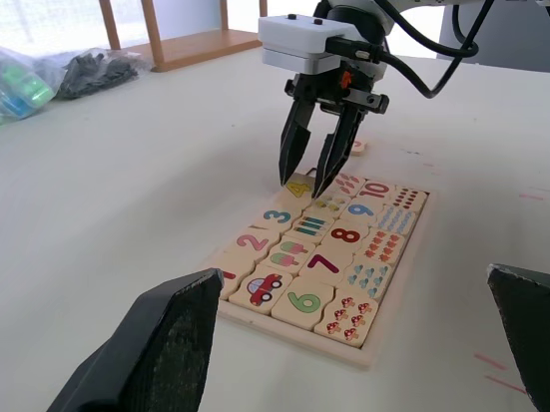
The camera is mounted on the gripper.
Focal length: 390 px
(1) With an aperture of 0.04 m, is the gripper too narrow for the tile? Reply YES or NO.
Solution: NO
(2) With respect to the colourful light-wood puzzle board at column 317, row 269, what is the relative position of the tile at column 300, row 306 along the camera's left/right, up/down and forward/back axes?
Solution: left: 0.010 m, down: 0.019 m, back: 0.026 m
